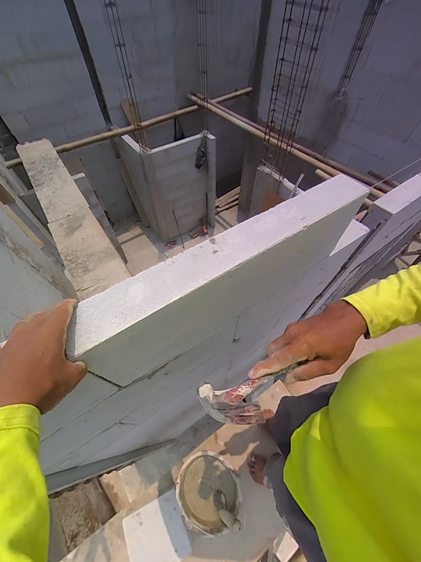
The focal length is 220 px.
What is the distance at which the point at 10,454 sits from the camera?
160mm

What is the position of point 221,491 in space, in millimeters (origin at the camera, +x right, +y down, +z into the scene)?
(43, 857, 904)

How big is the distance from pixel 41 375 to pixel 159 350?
8.43 inches

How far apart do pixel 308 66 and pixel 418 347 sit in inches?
97.12

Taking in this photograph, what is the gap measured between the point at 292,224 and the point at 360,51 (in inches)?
77.05

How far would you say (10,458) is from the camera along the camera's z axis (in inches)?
6.29

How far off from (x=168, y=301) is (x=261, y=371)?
0.517ft

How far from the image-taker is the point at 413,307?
296 millimetres

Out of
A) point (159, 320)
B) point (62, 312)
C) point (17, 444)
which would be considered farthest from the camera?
point (159, 320)

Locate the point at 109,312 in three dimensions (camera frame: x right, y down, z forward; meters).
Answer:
(-0.137, 0.043, 0.303)

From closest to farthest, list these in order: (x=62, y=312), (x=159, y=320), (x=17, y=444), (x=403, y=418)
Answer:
1. (x=17, y=444)
2. (x=403, y=418)
3. (x=62, y=312)
4. (x=159, y=320)

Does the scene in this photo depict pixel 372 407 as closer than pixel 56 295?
Yes

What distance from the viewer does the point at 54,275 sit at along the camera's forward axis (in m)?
1.922

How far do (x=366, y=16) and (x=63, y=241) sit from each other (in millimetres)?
2514

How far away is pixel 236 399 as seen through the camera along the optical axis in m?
0.278

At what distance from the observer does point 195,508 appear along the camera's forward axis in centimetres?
87.9

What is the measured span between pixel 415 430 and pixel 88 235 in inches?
88.96

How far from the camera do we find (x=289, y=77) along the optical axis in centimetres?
210.5

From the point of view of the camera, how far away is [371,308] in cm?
29.8

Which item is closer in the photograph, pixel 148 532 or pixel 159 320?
pixel 159 320

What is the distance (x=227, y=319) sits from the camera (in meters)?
0.499

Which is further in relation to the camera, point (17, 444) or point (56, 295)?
point (56, 295)

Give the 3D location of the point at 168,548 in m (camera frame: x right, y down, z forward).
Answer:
(-0.157, 0.993, 0.825)
